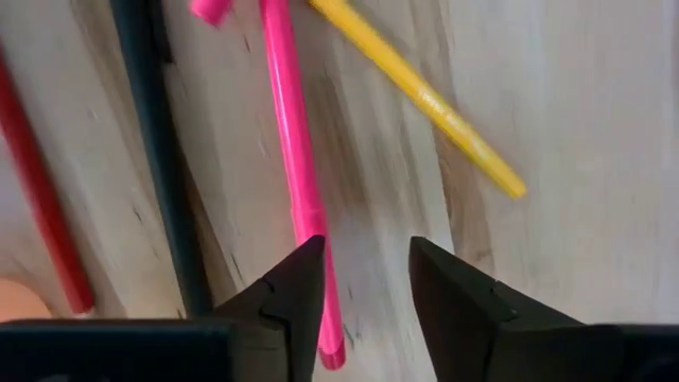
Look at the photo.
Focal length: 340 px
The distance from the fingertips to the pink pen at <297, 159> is four centimetres.
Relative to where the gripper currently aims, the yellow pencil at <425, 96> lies two centimetres right and five centimetres up.
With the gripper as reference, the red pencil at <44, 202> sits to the left.
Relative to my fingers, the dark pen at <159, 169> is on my left.
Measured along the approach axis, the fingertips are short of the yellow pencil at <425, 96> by three centimetres.
